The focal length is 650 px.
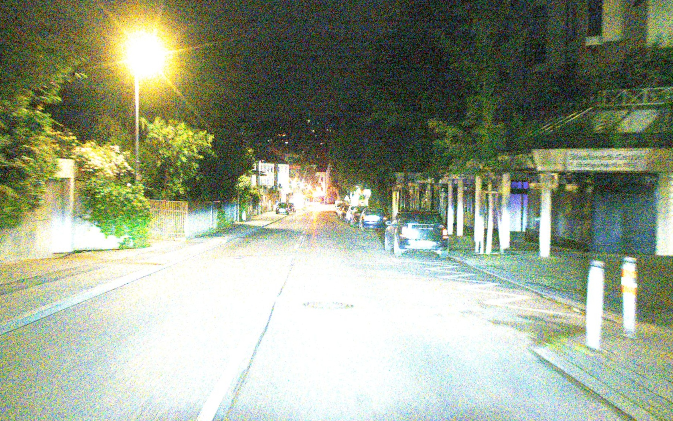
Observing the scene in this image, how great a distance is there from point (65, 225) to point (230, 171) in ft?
52.2

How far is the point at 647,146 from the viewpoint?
17.3m

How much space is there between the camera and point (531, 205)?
25821 millimetres

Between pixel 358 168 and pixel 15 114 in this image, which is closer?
pixel 15 114

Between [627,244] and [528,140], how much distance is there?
421 centimetres

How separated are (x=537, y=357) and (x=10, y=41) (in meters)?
12.7

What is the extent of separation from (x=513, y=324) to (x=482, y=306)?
163 centimetres

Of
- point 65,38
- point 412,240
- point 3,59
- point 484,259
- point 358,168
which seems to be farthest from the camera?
point 358,168

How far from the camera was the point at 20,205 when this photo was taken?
14.8m

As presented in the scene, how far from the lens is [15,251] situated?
15227mm

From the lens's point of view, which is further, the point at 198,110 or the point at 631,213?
the point at 198,110

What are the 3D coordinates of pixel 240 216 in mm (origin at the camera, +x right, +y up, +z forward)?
(-7493, -470, 50467)

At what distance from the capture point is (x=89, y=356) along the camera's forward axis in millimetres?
6588

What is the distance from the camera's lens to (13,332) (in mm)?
7887

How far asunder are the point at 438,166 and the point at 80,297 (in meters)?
19.2

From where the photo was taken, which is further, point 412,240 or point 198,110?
point 198,110

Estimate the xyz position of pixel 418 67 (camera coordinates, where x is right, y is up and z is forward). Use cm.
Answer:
(349, 581, 2754)

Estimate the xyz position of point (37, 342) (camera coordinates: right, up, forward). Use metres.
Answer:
(-3.43, -1.44, 7.42)

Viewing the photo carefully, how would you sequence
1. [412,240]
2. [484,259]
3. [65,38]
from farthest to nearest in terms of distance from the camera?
[412,240] > [484,259] > [65,38]

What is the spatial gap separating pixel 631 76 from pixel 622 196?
3545 millimetres

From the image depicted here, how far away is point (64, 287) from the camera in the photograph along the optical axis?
36.7 feet

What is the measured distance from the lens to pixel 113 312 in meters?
9.40

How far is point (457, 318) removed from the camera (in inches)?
354
